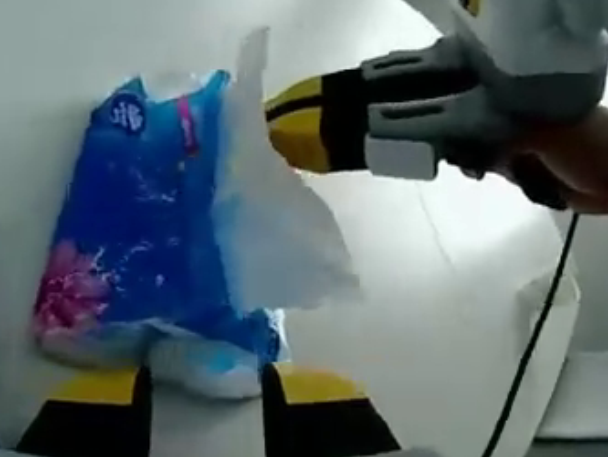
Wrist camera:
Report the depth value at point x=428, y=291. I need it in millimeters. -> Close to 287 mm.
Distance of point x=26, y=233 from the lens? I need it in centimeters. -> 12.5 cm from the camera.
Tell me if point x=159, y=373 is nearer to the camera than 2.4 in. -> Nope.
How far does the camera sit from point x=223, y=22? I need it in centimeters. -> 28.0 cm, roughly.
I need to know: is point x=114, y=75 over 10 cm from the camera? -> Yep.
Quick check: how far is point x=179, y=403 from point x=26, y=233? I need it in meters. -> roughly 0.093 m
